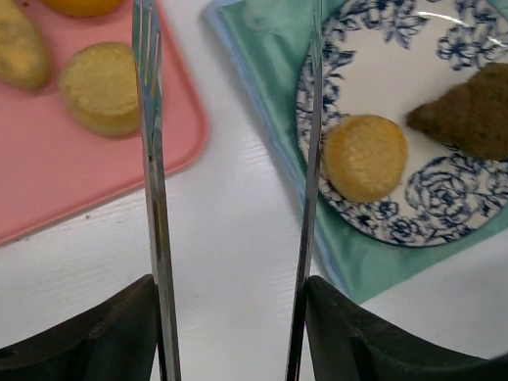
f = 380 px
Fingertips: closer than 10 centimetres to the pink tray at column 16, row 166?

Nope

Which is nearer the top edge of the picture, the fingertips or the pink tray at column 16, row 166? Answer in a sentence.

The pink tray at column 16, row 166 is closer to the top edge than the fingertips.

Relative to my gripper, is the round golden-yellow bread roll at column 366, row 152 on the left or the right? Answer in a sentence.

Compared with the jaws, the round golden-yellow bread roll at column 366, row 152 is off to the right.

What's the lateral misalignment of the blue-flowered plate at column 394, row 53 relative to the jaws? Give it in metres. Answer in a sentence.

Measured left/right from the fingertips, the blue-flowered plate at column 394, row 53 sits 0.128 metres to the right.

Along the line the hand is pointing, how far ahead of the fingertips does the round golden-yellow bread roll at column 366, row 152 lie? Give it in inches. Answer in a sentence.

Projected onto the approach axis, the distance from the fingertips to the round golden-yellow bread roll at column 366, row 152 comes to 5.6 inches.

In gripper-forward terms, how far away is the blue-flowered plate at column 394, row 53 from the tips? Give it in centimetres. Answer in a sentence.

The remaining forward travel before the fingers are even with the blue-flowered plate at column 394, row 53 is 23.7 centimetres.

